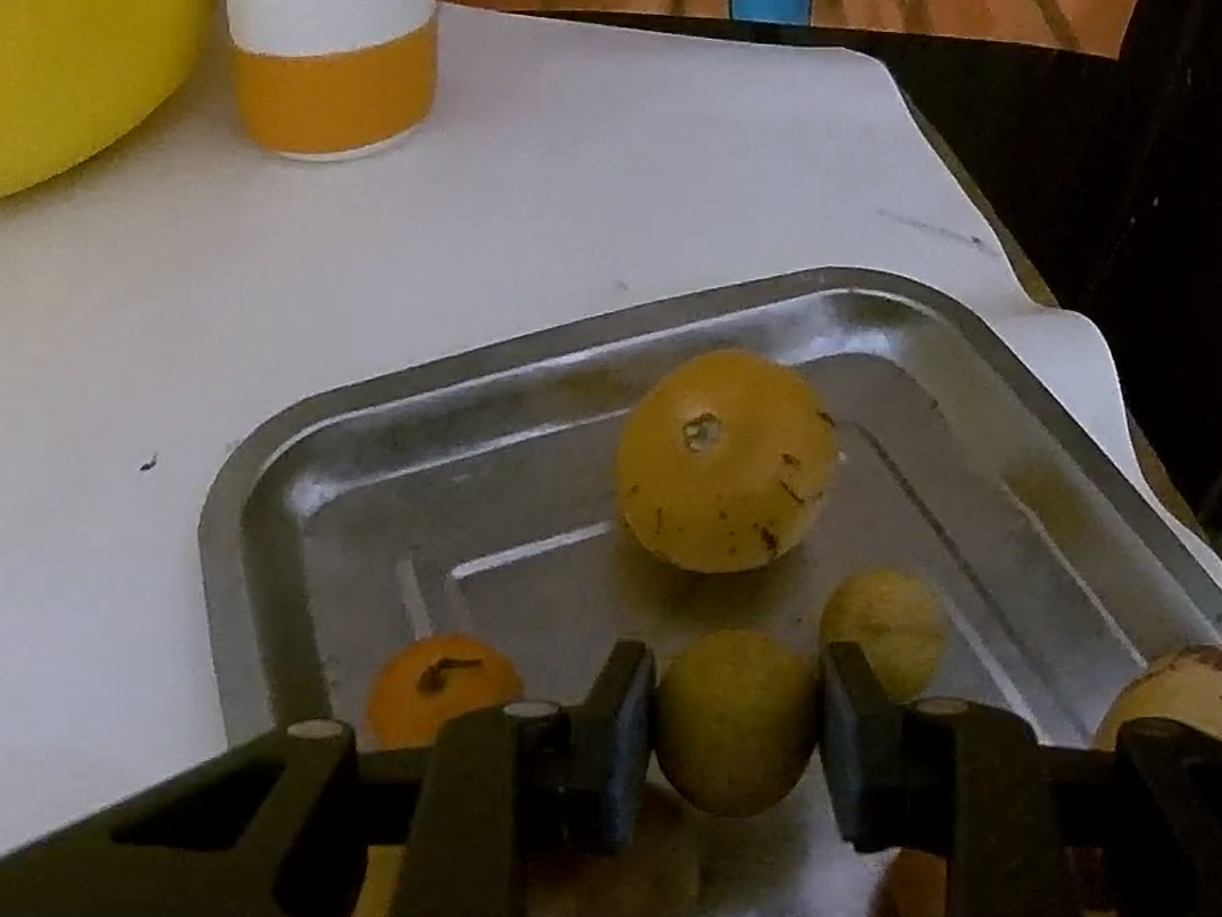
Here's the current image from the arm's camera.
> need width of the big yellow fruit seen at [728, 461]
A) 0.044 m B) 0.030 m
A
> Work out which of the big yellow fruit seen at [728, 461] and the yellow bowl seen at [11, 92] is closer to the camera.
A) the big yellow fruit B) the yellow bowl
A
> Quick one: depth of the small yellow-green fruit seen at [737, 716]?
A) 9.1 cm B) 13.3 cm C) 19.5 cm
B
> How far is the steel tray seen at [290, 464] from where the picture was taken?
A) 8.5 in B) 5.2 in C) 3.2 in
A
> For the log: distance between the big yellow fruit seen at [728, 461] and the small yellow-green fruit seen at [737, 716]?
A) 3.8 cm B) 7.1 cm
B
